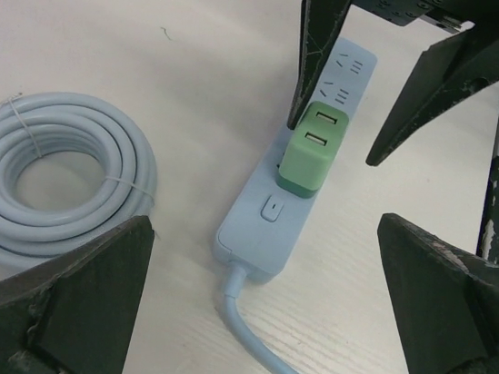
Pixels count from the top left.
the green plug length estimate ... 0.058 meters.
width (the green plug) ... 0.026 meters.
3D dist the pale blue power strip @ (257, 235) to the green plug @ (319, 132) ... 0.070 meters.
